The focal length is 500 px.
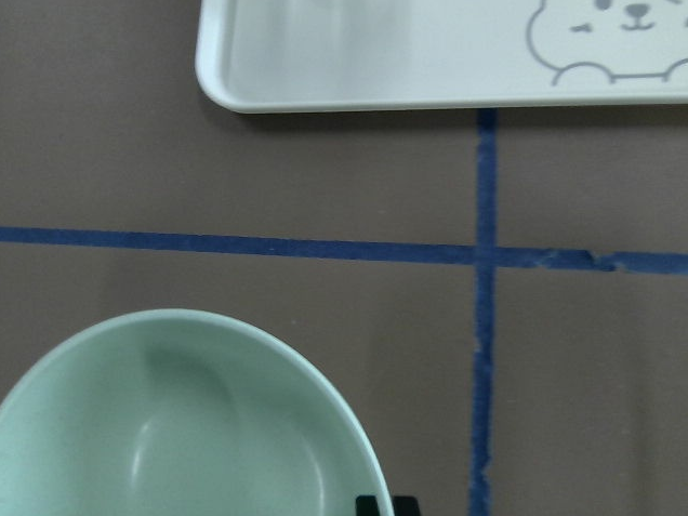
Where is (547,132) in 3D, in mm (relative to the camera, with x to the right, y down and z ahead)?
(102, -63, 251)

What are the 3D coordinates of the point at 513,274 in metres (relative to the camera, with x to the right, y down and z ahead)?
(0.083, 0.008, 0.246)

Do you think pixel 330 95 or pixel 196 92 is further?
pixel 196 92

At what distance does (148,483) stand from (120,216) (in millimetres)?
162

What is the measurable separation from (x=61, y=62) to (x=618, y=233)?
35.1 centimetres

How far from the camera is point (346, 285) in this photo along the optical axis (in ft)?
0.869

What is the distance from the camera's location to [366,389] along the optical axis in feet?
0.837

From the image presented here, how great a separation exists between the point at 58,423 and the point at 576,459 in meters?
0.220

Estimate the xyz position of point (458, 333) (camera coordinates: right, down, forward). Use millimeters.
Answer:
(57, 38, 249)

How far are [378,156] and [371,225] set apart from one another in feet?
0.125

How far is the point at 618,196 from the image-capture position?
0.239 meters

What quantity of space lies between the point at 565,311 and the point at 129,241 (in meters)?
0.244

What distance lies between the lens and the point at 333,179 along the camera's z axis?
274mm

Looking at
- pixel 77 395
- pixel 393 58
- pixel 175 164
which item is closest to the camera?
pixel 77 395

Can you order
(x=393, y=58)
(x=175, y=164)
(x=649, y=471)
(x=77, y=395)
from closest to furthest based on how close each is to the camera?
(x=77, y=395)
(x=649, y=471)
(x=393, y=58)
(x=175, y=164)

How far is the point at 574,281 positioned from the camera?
0.240 meters

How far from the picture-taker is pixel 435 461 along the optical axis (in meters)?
0.243

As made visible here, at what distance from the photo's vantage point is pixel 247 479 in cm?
20.5

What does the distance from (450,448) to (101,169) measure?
0.260 m

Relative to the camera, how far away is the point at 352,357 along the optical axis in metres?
0.259

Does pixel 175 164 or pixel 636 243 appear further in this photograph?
pixel 175 164

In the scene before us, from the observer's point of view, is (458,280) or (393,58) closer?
(458,280)

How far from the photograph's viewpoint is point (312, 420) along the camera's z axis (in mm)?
196
